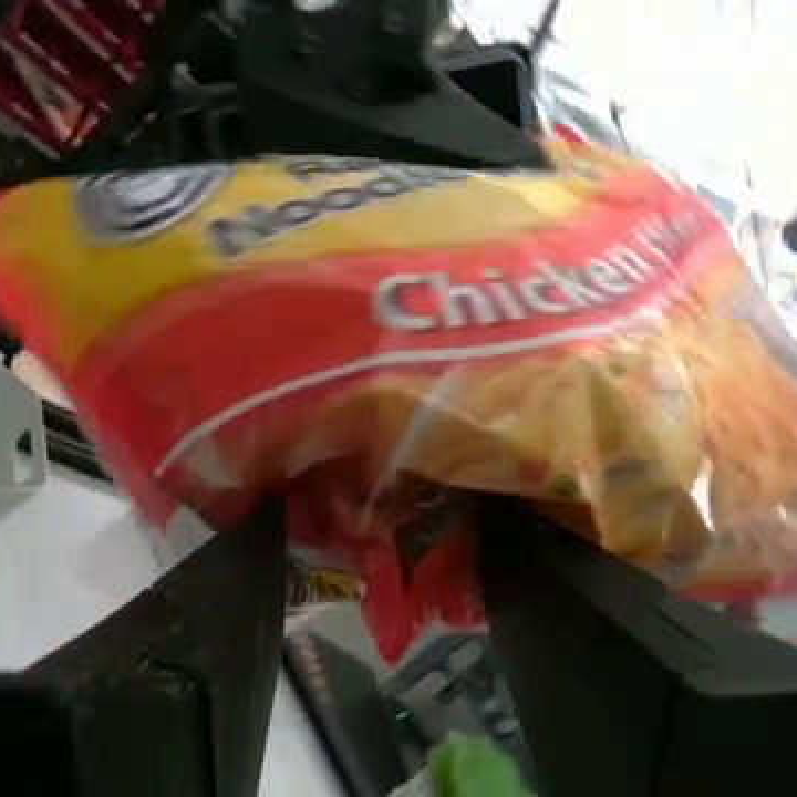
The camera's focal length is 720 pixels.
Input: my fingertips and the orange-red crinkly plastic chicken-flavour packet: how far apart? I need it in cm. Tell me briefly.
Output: Around 3.0 cm to the orange-red crinkly plastic chicken-flavour packet.
